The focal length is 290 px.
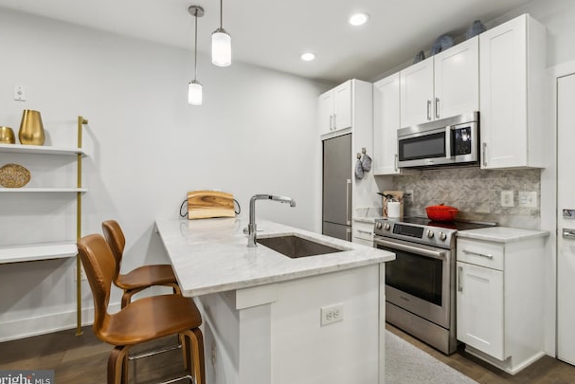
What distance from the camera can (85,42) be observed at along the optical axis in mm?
2643

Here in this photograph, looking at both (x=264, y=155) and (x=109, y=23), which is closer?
(x=109, y=23)

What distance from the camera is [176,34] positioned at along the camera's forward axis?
275cm

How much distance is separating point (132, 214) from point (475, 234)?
296 cm

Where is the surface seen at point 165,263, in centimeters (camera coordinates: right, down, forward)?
(-127, 74, 300)

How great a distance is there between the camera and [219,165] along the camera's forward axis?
3.21 metres

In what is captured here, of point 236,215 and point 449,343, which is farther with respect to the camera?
point 236,215

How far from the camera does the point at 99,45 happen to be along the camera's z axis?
8.85 ft

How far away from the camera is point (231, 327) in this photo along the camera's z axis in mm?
1131

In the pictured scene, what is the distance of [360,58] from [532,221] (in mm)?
2297

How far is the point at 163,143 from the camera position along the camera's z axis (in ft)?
9.67

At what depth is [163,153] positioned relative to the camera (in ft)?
9.68

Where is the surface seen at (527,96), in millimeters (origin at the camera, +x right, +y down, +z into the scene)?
(1676, -669, 1976)

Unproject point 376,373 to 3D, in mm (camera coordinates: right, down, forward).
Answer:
(430, 874, 1389)

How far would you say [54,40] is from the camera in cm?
254

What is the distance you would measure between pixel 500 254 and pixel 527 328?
618mm

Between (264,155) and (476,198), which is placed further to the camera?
(264,155)

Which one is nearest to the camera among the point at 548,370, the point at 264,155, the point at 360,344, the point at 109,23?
the point at 360,344

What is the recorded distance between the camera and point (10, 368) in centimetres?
201

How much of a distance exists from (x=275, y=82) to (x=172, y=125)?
4.43ft

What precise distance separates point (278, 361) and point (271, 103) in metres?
2.95

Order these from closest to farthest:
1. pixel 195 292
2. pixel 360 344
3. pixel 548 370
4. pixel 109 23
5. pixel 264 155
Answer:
1. pixel 195 292
2. pixel 360 344
3. pixel 548 370
4. pixel 109 23
5. pixel 264 155

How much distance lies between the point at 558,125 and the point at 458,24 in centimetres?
119
